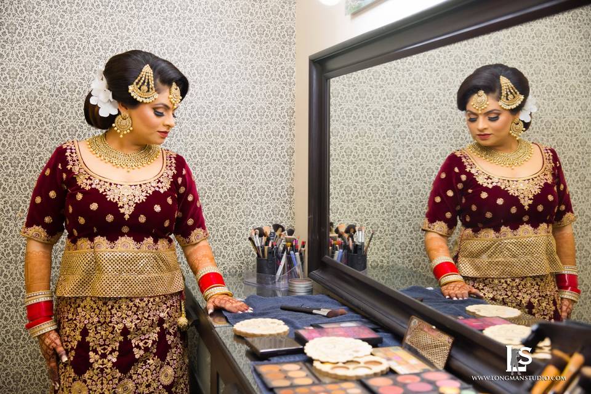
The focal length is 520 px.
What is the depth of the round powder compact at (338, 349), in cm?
110.4
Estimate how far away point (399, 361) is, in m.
1.07
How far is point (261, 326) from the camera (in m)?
1.31
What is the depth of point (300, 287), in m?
1.83
